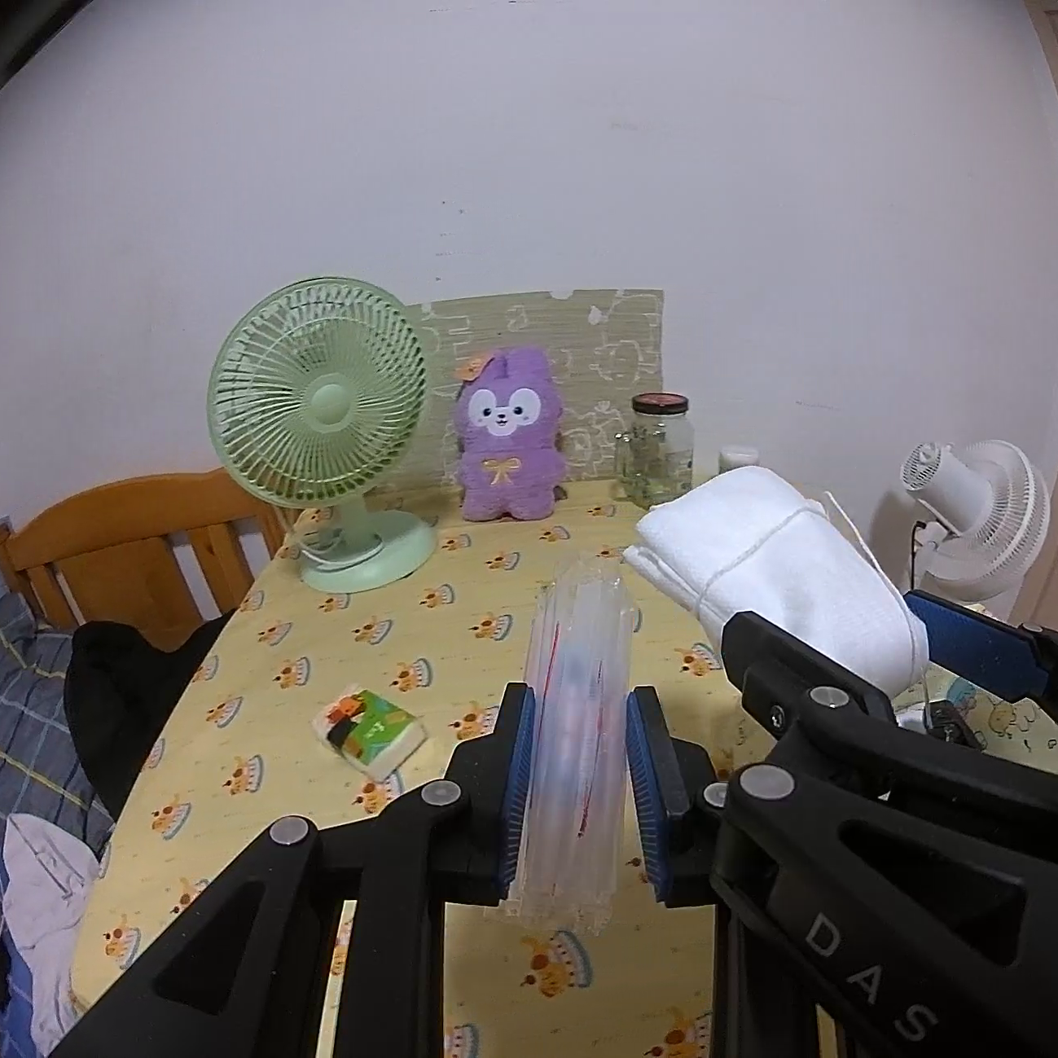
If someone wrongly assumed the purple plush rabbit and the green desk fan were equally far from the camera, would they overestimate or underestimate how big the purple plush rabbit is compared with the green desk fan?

underestimate

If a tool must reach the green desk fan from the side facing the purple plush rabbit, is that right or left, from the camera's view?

right

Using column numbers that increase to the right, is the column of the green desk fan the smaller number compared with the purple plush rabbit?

yes

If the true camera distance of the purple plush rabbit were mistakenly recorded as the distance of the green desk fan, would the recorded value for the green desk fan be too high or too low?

too high

